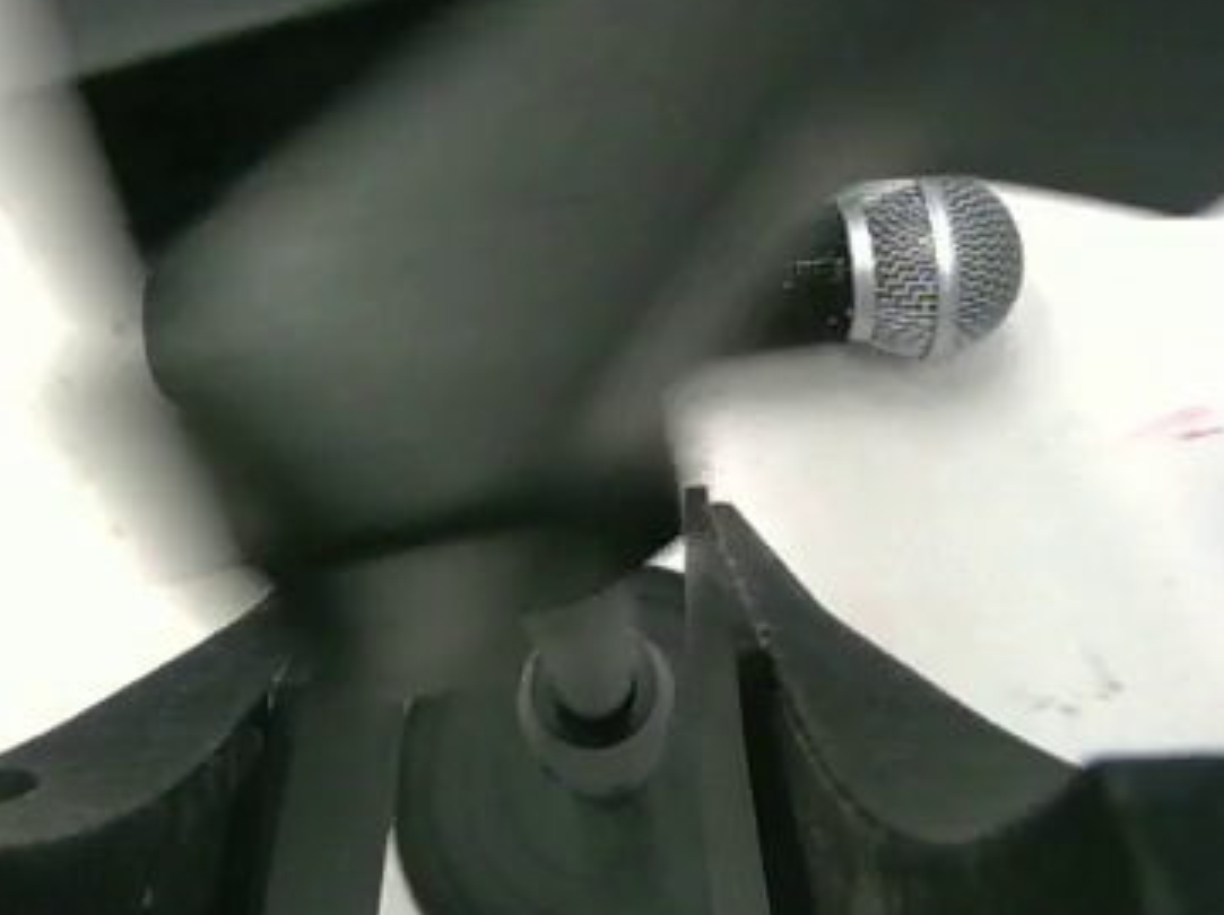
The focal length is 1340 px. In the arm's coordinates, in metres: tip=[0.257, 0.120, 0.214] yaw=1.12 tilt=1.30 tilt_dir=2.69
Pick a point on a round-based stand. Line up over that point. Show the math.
Round-based stand: at (561, 889)
Spot straight below the gripper: (557, 623)
Gap right in the picture ~ -0.003 m
Gap up in the picture ~ -0.028 m
Picture right, in the arm's axes = (cos(yaw), sin(yaw)) = (cos(1.12), sin(1.12)) = (0.436, 0.900)
Picture up, in the arm's axes = (-sin(yaw), cos(yaw)) = (-0.900, 0.436)
Move = gap right * picture right + gap up * picture up = -0.003 * (0.436, 0.900) + (-0.028) * (-0.900, 0.436) = (0.024, -0.015) m
Goal = tip + move = (0.257, 0.120) + (0.024, -0.015) = (0.281, 0.105) m
Distance to move = sqrt(0.024**2 + (-0.015)**2) = 0.028 m
Lined up before moving (within 0.02 m)? 0.028 >= 0.02, so no
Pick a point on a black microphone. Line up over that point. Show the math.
Black microphone: at (906, 269)
Spot straight below the gripper: (557, 623)
Gap right in the picture ~ 0.086 m
Gap up in the picture ~ 0.117 m
Picture right, in the arm's axes = (cos(yaw), sin(yaw)) = (cos(1.12), sin(1.12)) = (0.436, 0.900)
Picture up, in the arm's axes = (-sin(yaw), cos(yaw)) = (-0.900, 0.436)
Move = gap right * picture right + gap up * picture up = 0.086 * (0.436, 0.900) + 0.117 * (-0.900, 0.436) = (-0.068, 0.128) m
Goal = tip + move = (0.257, 0.120) + (-0.068, 0.128) = (0.189, 0.248) m
Distance to move = sqrt((-0.068)**2 + 0.128**2) = 0.145 m
Lined up before moving (within 0.02 m)? 0.145 >= 0.02, so no
